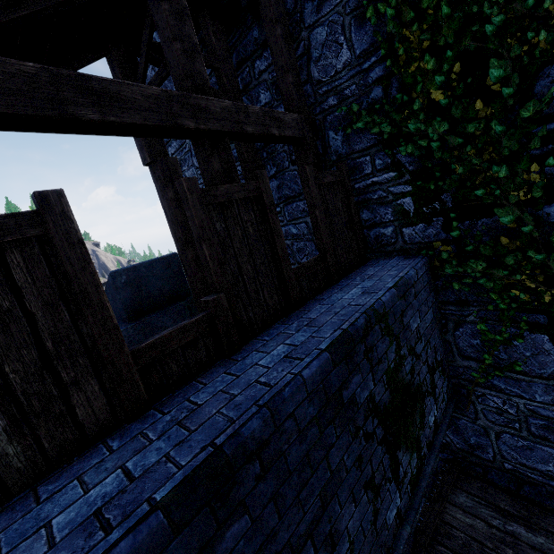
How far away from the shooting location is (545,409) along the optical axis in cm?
402

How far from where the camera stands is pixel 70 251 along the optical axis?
1919 millimetres

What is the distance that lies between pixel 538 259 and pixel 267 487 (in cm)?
390

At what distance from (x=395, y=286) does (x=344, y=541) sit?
252cm

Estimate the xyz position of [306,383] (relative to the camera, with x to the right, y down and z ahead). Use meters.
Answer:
(0.22, 0.81, 2.18)

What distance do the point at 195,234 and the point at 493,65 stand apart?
3777 millimetres

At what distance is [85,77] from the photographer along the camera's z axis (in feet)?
7.53

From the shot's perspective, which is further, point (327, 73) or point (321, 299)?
point (327, 73)

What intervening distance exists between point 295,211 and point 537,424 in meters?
5.31

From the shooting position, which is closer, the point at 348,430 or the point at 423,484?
the point at 348,430

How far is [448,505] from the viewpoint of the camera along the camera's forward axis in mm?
4622

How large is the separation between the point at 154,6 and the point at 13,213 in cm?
303

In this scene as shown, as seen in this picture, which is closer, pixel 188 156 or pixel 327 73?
pixel 327 73

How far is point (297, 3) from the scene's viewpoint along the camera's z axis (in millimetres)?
4625

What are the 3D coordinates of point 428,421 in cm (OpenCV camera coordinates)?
(211, 202, 399)

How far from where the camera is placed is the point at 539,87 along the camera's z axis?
9.99 ft

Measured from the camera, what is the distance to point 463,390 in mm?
4798

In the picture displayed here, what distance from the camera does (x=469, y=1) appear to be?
3.05 metres

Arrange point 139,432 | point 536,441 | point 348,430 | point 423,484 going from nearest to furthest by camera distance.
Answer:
1. point 139,432
2. point 348,430
3. point 423,484
4. point 536,441

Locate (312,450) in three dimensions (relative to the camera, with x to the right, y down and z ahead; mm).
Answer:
(274, 1325, 2191)

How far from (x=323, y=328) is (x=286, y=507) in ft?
4.66

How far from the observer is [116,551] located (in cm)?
126

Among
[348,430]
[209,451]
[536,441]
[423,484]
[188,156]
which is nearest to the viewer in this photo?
[209,451]
